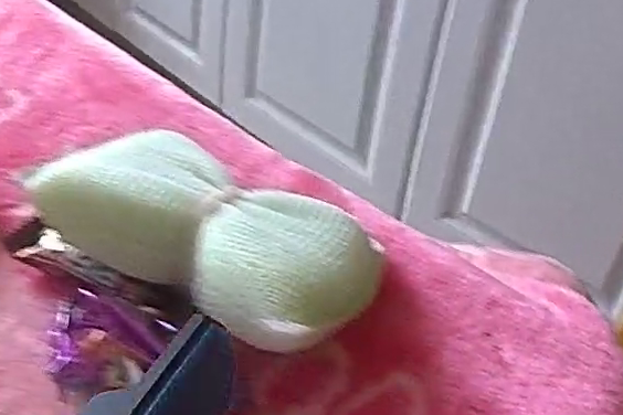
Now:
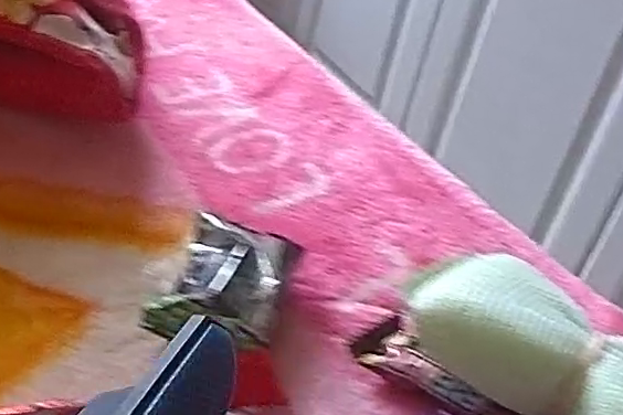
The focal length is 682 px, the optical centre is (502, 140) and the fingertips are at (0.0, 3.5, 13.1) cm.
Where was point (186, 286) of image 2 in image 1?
out of view
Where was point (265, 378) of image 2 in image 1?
out of view
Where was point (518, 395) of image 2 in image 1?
[140, 262]
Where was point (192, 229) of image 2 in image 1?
out of view
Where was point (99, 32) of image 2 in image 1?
out of view
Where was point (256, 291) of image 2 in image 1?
out of view
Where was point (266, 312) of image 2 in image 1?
out of view
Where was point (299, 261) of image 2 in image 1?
out of view
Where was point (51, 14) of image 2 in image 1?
out of view
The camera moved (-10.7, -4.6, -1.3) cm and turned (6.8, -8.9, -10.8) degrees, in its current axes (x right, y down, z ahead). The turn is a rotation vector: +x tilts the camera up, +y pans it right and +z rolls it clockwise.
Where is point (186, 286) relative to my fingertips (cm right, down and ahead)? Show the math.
Match in image 1: out of view, so can't triangulate
Depth by eye: about 23.8 cm
Right of the camera: about -12.2 cm
Down from the camera: about 5.6 cm
From the fingertips = (right, down, depth) - fingertips = (-12.2, 5.6, 23.8) - (0.0, 3.5, 13.1) = (-12.2, 2.1, 10.7) cm
Between the fingers? no
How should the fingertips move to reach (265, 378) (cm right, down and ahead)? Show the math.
Match in image 1: out of view, so can't triangulate
Depth by eye: about 22.2 cm
Right of the camera: about -8.4 cm
Down from the camera: about 8.5 cm
From the fingertips = (right, down, depth) - fingertips = (-8.4, 8.5, 22.2) - (0.0, 3.5, 13.1) = (-8.4, 5.0, 9.1) cm
Between the fingers? no
